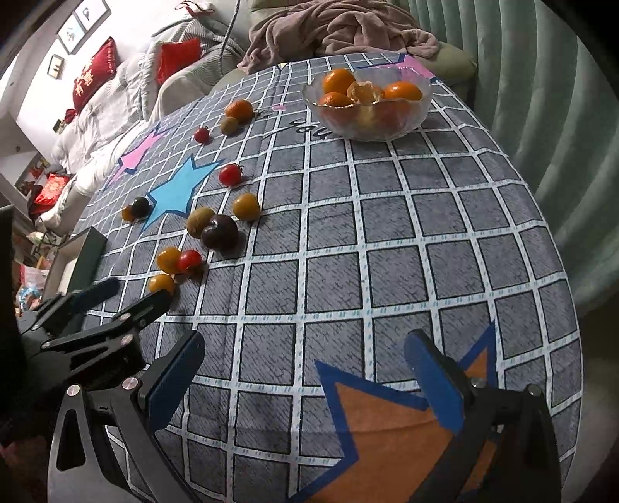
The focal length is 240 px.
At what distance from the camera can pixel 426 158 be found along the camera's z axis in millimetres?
172

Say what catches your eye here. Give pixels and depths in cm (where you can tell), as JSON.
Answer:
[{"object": "orange star", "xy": [386, 437], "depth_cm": 9.4}, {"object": "glass bowl", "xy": [419, 110]}]

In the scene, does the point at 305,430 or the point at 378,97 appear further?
the point at 378,97

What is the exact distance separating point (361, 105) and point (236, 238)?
5.47 inches

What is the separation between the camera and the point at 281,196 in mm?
189

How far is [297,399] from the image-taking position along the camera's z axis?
11.7 cm

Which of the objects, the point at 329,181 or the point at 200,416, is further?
the point at 329,181

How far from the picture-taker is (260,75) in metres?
0.399

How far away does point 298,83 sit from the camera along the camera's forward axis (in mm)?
321

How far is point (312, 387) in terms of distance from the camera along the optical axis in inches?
4.67

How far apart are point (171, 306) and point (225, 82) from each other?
0.874 m

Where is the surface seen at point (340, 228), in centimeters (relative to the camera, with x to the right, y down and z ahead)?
(2.5, -2.5, 16.1)

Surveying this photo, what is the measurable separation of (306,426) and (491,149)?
269mm

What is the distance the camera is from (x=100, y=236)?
0.255 metres

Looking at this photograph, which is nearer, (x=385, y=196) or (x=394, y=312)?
(x=394, y=312)

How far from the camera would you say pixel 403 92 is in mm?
153

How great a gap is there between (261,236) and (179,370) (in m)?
0.116

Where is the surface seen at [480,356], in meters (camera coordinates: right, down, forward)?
(0.098, 0.051, 0.098)
